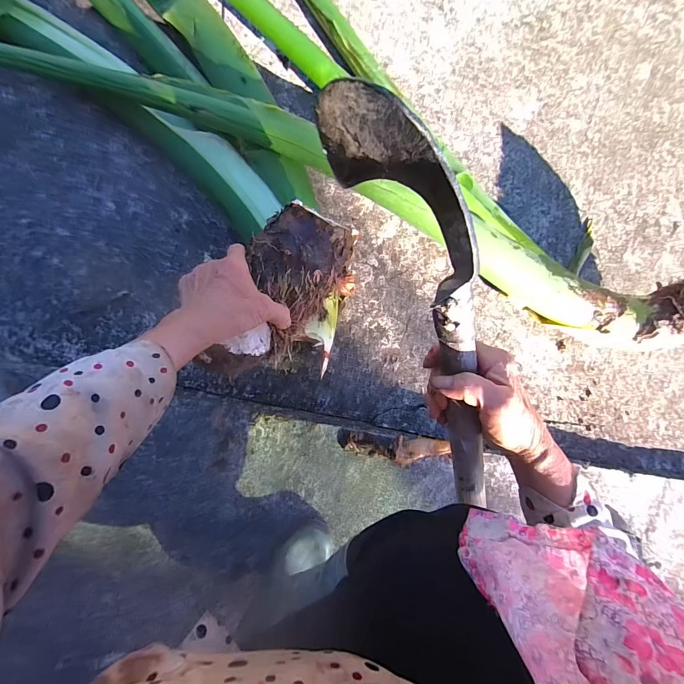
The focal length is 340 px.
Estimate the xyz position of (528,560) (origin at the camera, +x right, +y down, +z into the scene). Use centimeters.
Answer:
(10.9, 12.8, 19.6)

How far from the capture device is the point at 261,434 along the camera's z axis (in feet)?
1.610

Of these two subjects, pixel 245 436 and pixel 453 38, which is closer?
pixel 245 436

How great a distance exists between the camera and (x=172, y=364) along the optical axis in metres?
0.259

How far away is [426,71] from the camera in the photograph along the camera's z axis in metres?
0.547

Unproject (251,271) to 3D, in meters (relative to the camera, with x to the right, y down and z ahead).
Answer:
(-0.095, -0.074, 0.353)

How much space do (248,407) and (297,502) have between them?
0.162m

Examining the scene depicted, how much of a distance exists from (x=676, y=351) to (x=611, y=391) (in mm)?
140

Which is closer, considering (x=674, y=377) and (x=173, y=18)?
(x=173, y=18)

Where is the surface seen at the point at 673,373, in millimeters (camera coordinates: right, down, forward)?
(587, 57, 594)

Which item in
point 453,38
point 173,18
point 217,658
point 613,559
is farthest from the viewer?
point 453,38

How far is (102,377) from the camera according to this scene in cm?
22.5

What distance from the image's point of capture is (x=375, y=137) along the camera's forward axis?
220mm

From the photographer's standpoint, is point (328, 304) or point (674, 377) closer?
point (328, 304)

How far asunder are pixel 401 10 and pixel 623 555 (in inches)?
29.37

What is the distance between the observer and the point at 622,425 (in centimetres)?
58.6

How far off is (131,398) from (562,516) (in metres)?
0.331

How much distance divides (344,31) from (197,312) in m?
0.489

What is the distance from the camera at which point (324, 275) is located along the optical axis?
1.244ft

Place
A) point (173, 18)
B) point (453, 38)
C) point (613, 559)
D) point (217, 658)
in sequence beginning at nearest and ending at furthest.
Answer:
1. point (613, 559)
2. point (217, 658)
3. point (173, 18)
4. point (453, 38)

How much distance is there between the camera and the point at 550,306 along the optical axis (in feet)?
1.632

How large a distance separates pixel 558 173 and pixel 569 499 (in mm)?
550

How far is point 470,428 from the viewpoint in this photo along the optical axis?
0.307 m
